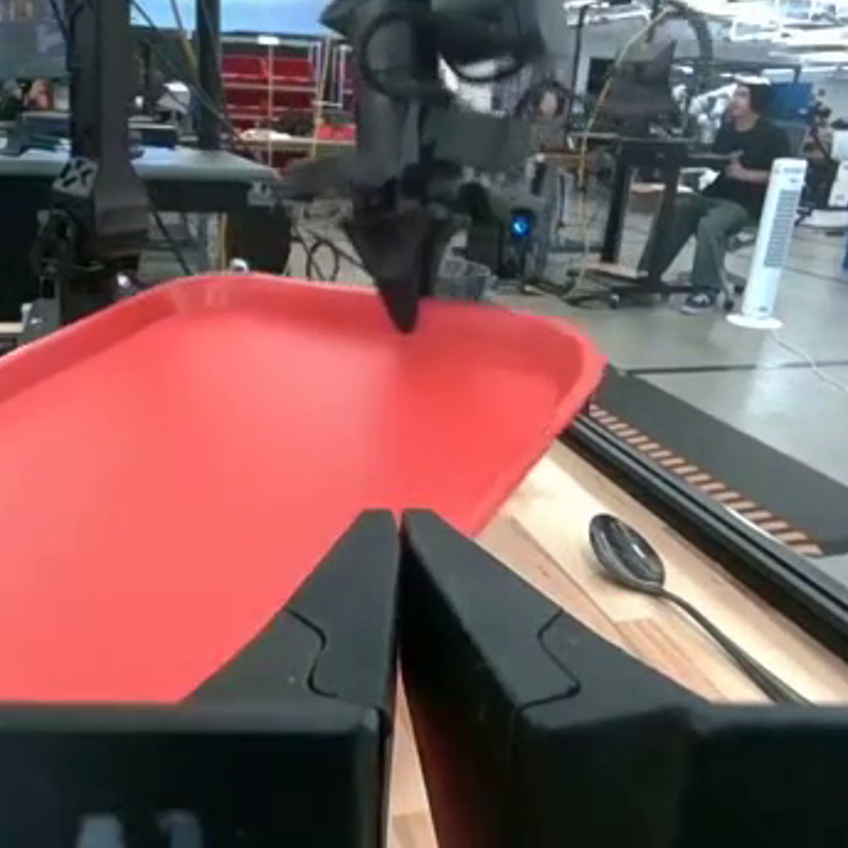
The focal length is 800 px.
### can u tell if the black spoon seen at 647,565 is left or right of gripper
right

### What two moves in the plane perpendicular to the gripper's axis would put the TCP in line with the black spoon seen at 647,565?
right: 169 millimetres, then down: 179 millimetres

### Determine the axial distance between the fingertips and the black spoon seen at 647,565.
roughly 286 millimetres

